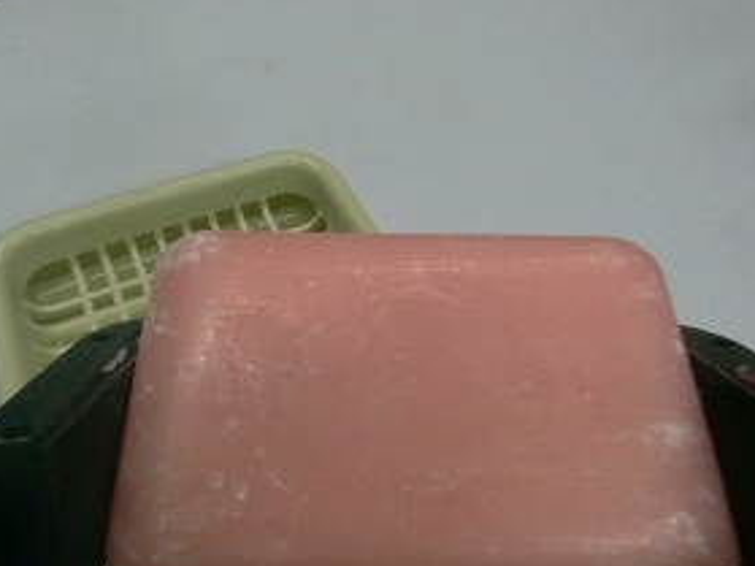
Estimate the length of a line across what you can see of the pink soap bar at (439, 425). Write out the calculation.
True span ≈ 7.2 cm
Endpoints: (128, 425), (704, 425)
Apparent span = 704 − 128 = 576 px
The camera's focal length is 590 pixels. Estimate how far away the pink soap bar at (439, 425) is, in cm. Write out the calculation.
Distance = focal length × true span ÷ apparent span = 590 × 7.2 ÷ 576 = 7.4 cm
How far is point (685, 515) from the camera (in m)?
0.067
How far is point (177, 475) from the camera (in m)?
0.069
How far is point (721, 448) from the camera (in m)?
0.075
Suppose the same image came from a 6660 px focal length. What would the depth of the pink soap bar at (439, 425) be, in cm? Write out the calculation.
Distance = focal length × true span ÷ apparent span = 6660 × 7.2 ÷ 576 = 83.2 cm
